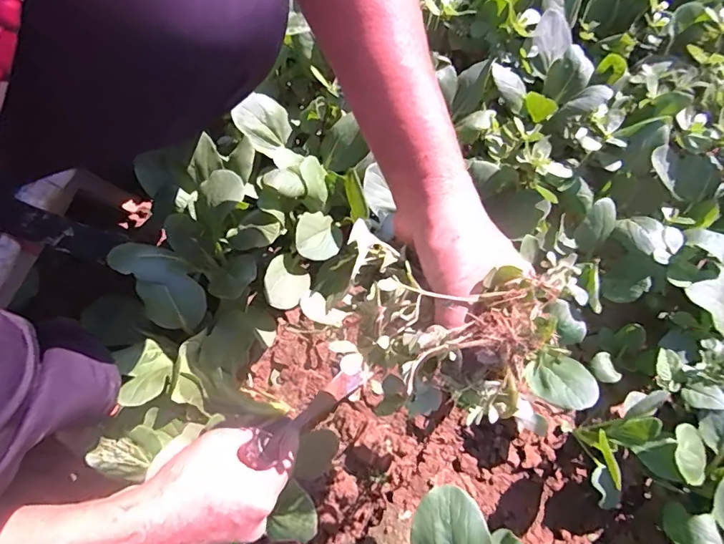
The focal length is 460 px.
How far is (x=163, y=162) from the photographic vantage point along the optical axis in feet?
1.514

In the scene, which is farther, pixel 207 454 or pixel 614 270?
pixel 614 270

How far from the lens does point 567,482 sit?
45.8 cm

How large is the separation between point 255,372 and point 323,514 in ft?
0.525

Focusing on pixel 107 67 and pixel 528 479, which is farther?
pixel 528 479

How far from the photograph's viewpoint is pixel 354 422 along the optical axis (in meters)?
0.478

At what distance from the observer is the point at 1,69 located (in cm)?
19.7

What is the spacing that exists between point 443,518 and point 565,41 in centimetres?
48.3

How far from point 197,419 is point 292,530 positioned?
0.475ft

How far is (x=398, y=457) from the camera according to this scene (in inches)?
18.31

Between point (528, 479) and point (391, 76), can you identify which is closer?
point (391, 76)

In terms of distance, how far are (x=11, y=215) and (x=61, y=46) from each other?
15.8 cm

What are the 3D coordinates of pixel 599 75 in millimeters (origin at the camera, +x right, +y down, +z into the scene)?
(255, -212, 500)

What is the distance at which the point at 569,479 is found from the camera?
1.499ft

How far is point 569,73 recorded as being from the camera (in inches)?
19.75

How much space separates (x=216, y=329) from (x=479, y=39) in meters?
0.408

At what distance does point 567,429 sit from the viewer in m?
0.469

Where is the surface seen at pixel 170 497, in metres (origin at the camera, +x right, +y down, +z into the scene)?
(-0.125, 0.147, 0.303)

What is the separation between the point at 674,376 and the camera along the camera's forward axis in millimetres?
421

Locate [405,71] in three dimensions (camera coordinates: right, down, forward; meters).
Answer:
(0.026, -0.117, 0.271)

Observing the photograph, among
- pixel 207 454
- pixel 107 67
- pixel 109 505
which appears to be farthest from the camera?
pixel 207 454

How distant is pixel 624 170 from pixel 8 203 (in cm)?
53.8

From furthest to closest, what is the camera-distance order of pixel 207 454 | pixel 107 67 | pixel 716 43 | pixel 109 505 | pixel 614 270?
pixel 716 43 → pixel 614 270 → pixel 207 454 → pixel 109 505 → pixel 107 67
